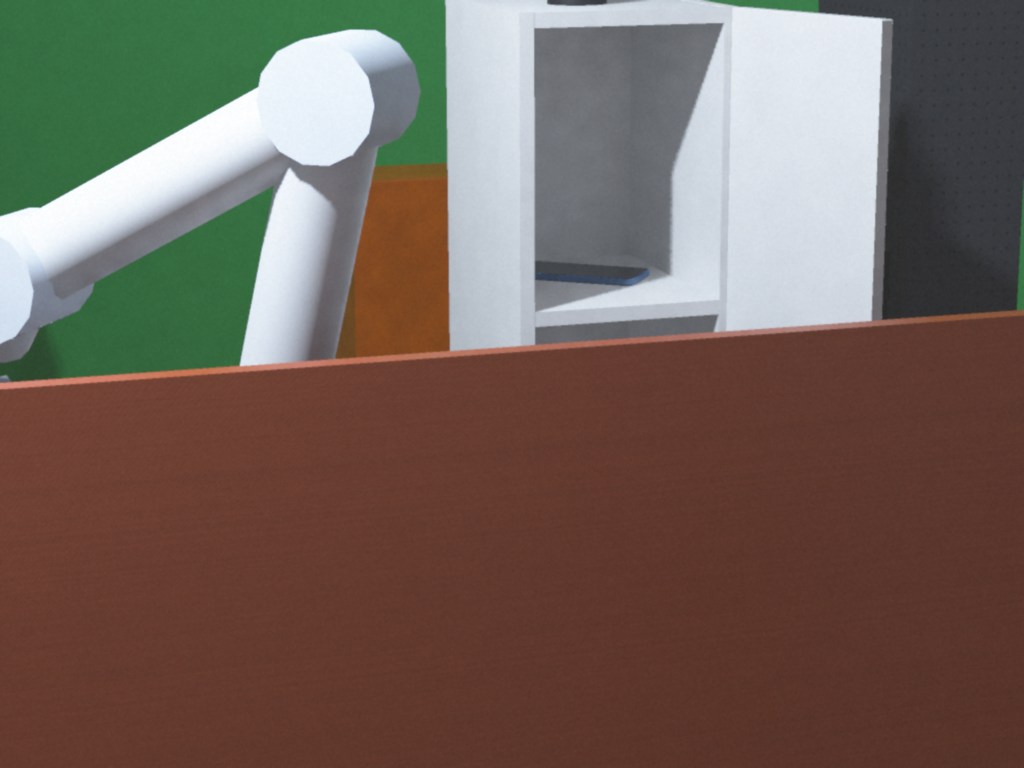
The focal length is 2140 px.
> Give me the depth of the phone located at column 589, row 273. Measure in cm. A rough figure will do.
240
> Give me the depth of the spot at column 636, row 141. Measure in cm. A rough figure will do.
250
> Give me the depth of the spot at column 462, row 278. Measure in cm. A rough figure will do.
244
